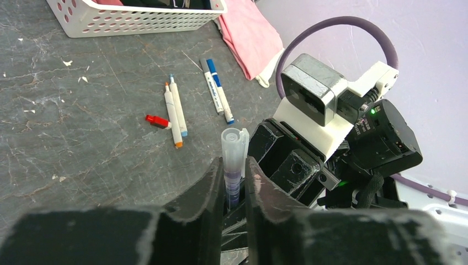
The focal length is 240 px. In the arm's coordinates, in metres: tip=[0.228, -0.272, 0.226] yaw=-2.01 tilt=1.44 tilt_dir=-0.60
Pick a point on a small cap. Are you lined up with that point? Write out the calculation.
Small cap: pixel (157, 121)
Where the gripper would land if it went straight down: (94, 206)
Error right in the image ≈ 0.050 m
Error up in the image ≈ 0.129 m
Image right, in the arm's axes = (cos(yaw), sin(yaw)) = (cos(-2.01), sin(-2.01)) = (-0.425, -0.905)
Image up, in the arm's axes = (-sin(yaw), cos(yaw)) = (0.905, -0.425)
Move = error right · image right + error up · image up = 0.050 · (-0.425, -0.905) + 0.129 · (0.905, -0.425) = (0.095, -0.100) m
Target = tip + move = (0.228, -0.272) + (0.095, -0.100) = (0.323, -0.372) m
Distance to move = √(0.095² + (-0.100)²) = 0.138 m
Lined up (within 0.02 m)? 0.138 ≥ 0.02, so no
